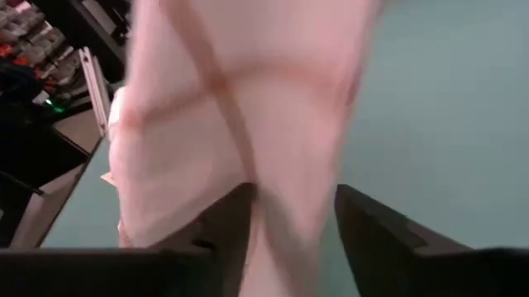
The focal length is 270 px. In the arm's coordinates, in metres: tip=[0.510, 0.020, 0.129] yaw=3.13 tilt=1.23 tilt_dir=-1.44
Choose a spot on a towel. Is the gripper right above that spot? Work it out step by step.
Towel: pixel (273, 124)
Going straight down, the gripper lands at: (292, 195)
Gap right in the image: about 0.001 m
Gap up in the image: about 0.017 m
Image right, in the arm's axes = (cos(yaw), sin(yaw)) = (cos(3.13), sin(3.13)) = (-1.000, 0.012)
Image up, in the arm's axes = (-sin(yaw), cos(yaw)) = (-0.012, -1.000)
Move = gap right * image right + gap up * image up = 0.001 * (-1.000, 0.012) + 0.017 * (-0.012, -1.000) = (-0.001, -0.017) m
New position = tip + move = (0.510, 0.020) + (-0.001, -0.017) = (0.509, 0.003) m
Distance to move = sqrt((-0.001)^2 + (-0.017)^2) = 0.017 m
Lined up (within 0.02 m)? 0.017 < 0.02, so yes
